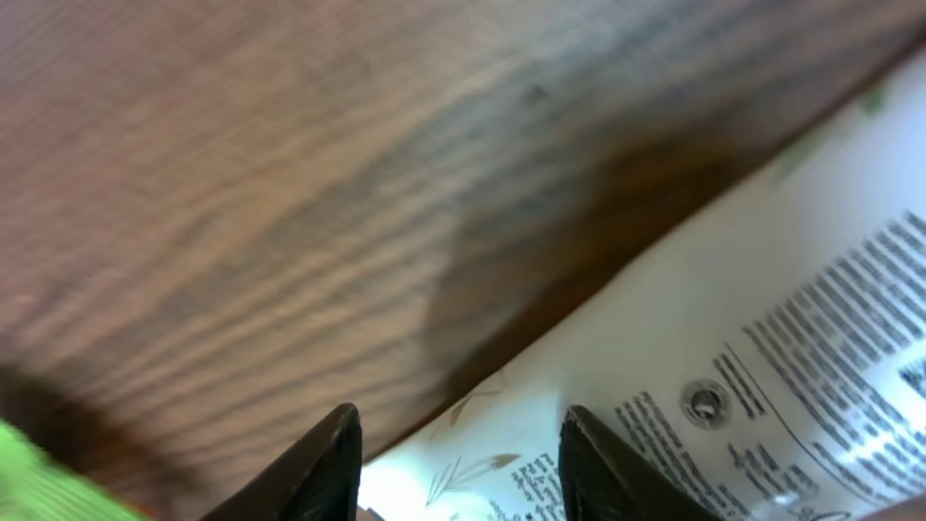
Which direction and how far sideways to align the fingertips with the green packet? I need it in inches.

Something like 5.1 inches left.

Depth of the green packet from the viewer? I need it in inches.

Estimated at 5.8 inches.

